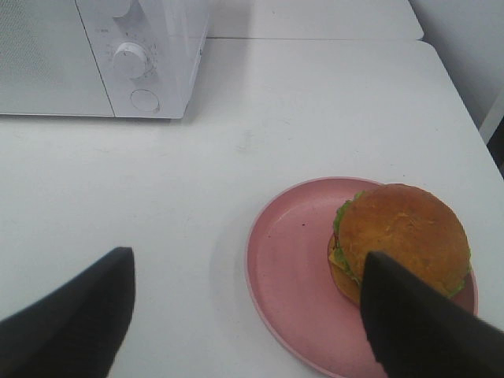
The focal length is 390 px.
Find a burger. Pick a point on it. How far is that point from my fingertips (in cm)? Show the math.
Where the fingertips would meet: pixel (252, 276), depth ~ 12.0 cm
Burger: pixel (402, 237), depth ~ 29.1 cm
Forward = object depth - fingertip depth = 29.1 - 12.0 = 17.1 cm
Right of the fingertips ~ 11.0 cm
Down from the fingertips ~ 1.5 cm
Total distance = sqrt(forward**2 + right**2 + down**2) = sqrt(17.1**2 + 11.0**2 + 1.5**2) = 20.4 cm
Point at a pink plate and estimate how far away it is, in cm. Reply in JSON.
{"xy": [287, 261], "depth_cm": 39.3}
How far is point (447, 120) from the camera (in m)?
0.544
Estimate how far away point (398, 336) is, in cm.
10.1
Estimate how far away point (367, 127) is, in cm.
53.6
